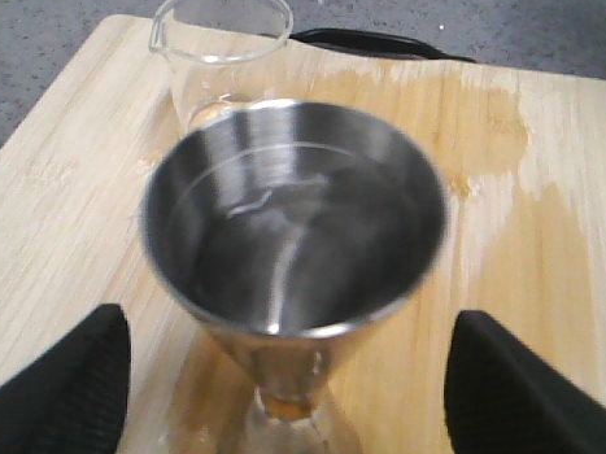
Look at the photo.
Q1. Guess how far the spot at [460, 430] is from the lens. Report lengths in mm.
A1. 113 millimetres.

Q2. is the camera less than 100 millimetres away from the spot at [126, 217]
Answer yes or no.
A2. No.

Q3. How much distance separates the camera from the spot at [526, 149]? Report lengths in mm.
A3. 274 millimetres.

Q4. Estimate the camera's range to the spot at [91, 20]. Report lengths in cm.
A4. 35.5 centimetres.

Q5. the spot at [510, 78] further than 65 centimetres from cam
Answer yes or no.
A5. No.

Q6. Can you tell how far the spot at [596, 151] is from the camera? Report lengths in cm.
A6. 27.4 centimetres.

